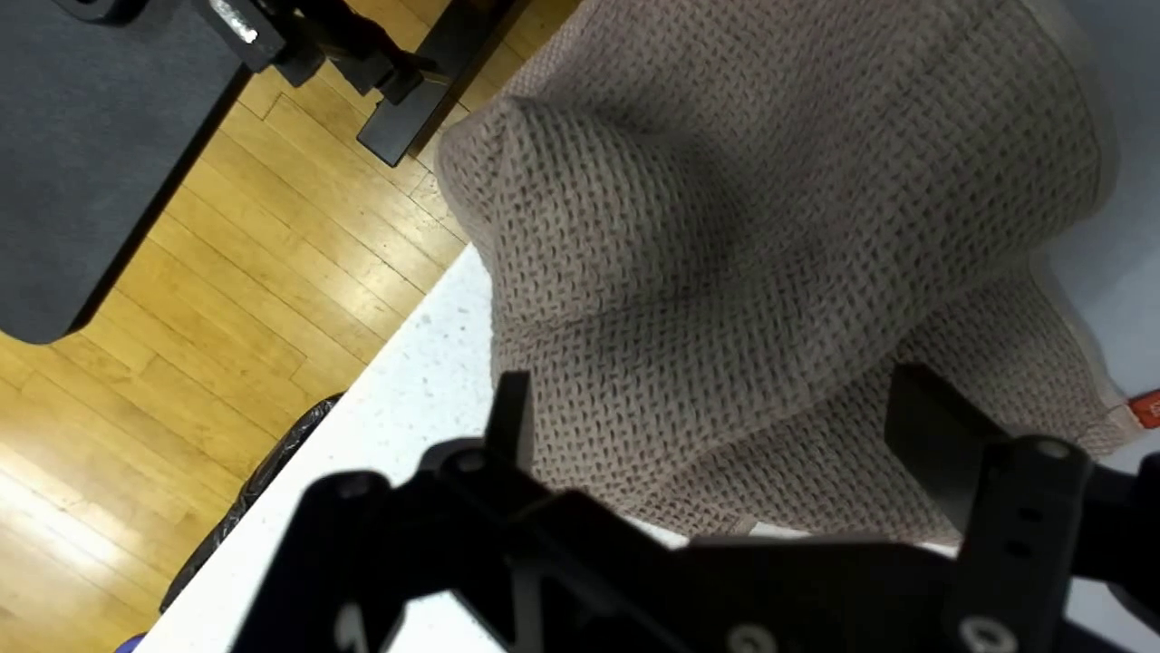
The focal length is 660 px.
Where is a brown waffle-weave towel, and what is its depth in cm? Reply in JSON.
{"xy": [652, 235], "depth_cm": 19.9}
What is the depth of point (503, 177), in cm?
19.5
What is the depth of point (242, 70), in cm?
27.3
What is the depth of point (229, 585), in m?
0.30
